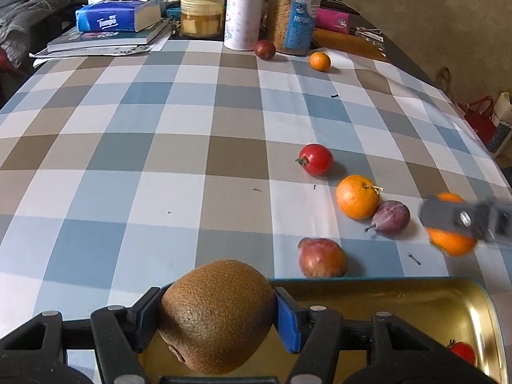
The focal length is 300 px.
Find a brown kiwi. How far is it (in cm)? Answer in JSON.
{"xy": [217, 316], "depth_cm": 11.9}
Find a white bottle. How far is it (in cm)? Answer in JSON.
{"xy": [244, 10], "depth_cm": 42.0}
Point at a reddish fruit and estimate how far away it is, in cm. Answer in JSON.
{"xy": [322, 257], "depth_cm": 21.2}
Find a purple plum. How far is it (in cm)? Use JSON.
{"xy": [392, 216], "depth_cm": 24.1}
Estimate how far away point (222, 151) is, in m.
0.313
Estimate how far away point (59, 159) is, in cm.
29.8
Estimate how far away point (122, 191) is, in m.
0.275
